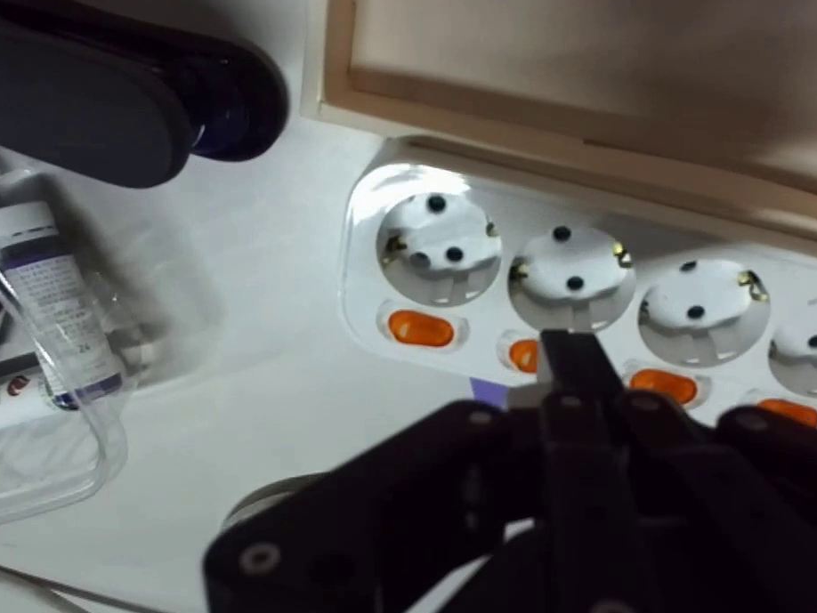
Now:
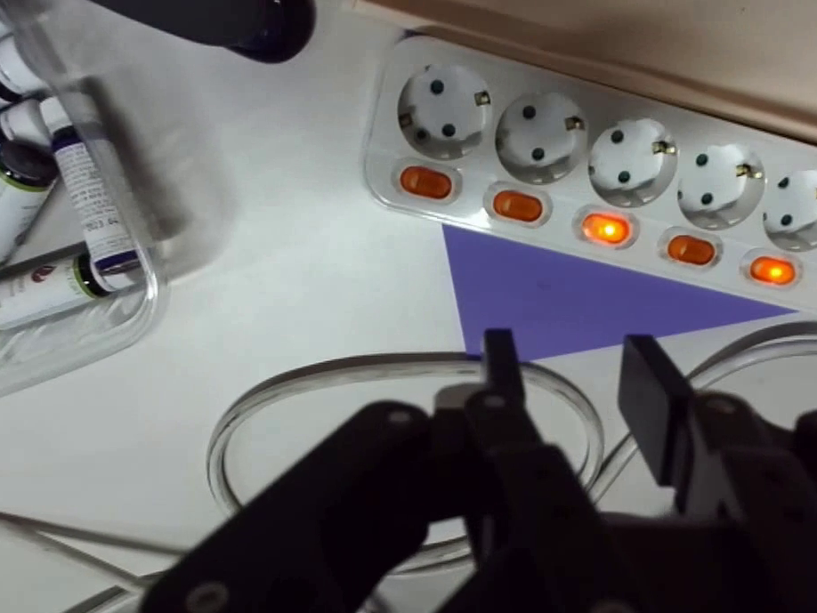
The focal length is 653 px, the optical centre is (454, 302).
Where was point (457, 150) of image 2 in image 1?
[462, 285]
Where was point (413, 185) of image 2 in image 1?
[403, 333]
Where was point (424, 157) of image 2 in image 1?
[414, 302]
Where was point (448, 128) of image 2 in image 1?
[453, 252]
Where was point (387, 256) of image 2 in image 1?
[397, 371]
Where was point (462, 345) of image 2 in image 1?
hidden
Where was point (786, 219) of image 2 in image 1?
out of view
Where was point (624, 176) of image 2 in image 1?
[695, 311]
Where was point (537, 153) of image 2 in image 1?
[573, 282]
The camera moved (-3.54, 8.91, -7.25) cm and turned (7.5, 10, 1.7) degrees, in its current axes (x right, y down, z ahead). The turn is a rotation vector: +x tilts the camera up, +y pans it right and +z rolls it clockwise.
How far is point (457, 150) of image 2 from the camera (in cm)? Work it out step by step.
In image 1: (462, 285)
Lens distortion: small
Without the rotation = (462, 285) rotated by (-7.5, -10, -1.7) degrees = (347, 373)
Shift in y = 373 − 150 = 223 px
Pixels from centre = 373 − 302 = 71 px
Depth = (focal length × move down − pixels from centre × move ahead) ÷ shift = (653 × 8.91 − 71 × (-7.25)) ÷ 223 = (5818.23 − (-514.75)) ÷ 223 = 6332.98 ÷ 223 = 28.4 cm
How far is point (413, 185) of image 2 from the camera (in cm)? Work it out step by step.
In image 1: (403, 333)
Lens distortion: small
Without the rotation = (403, 333) rotated by (-7.5, -10, -1.7) degrees = (286, 425)
Shift in y = 425 − 185 = 240 px
Pixels from centre = 425 − 302 = 123 px
Depth = (focal length × move down − pixels from centre × move ahead) ÷ shift = (653 × 8.91 − 123 × (-7.25)) ÷ 240 = (5818.23 − (-891.75)) ÷ 240 = 6709.98 ÷ 240 = 28.0 cm
